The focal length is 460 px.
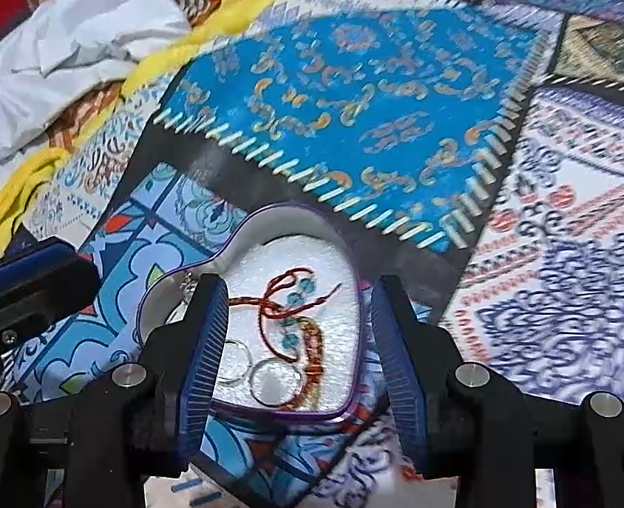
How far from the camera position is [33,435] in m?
0.065

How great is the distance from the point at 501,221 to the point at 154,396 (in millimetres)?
202

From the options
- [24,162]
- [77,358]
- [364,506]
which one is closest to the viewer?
[364,506]

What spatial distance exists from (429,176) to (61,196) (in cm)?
27.2

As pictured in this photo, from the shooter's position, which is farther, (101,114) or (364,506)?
(101,114)

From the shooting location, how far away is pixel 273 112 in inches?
10.53

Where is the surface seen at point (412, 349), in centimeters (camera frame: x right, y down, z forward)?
(2.1, 2.0, 9.2)

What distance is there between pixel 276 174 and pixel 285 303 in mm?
85

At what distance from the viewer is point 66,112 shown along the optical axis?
1.888ft

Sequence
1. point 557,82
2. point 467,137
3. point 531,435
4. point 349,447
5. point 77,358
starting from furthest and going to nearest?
1. point 557,82
2. point 467,137
3. point 77,358
4. point 349,447
5. point 531,435

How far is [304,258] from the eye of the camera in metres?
0.213

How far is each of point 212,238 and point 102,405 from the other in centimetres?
18.1

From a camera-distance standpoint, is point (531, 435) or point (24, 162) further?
point (24, 162)

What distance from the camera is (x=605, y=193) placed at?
218 millimetres

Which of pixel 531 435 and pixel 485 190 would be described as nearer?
pixel 531 435

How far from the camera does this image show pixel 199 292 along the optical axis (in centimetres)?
10.9

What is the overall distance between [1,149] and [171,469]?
672 millimetres

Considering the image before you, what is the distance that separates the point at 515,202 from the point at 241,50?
20.7 centimetres

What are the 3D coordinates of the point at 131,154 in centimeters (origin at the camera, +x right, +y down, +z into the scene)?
(-12.6, -6.6, 29.5)

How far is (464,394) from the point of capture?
7.9 centimetres

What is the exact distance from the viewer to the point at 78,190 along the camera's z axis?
0.309 m

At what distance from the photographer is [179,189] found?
256mm

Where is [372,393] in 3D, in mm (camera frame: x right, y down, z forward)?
(27, 63, 197)
